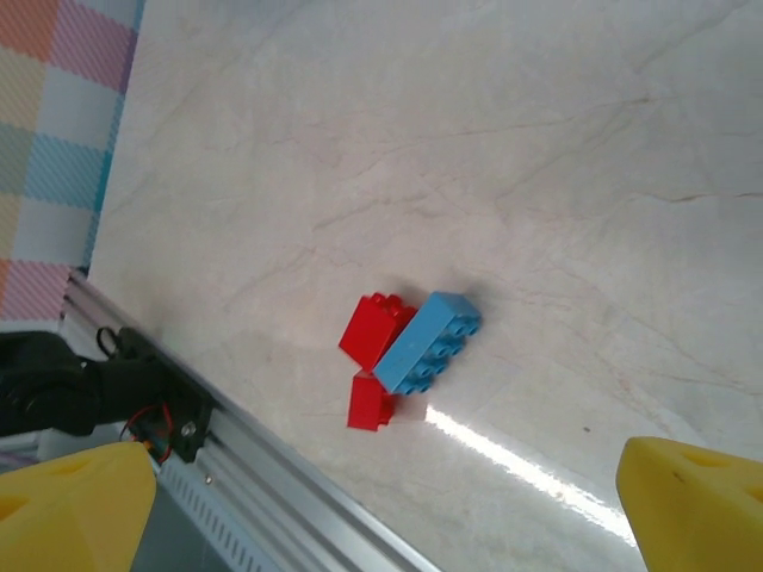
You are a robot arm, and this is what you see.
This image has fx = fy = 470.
**Question:** Estimate how far from the lens the loose blue brick seen at (429,343) is.
Options: 0.258 m | 0.142 m
**Answer:** 0.258 m

**Question:** Check whether the loose blue brick seen at (429,343) lies right of the TCP.
Options: Yes | No
**Answer:** Yes

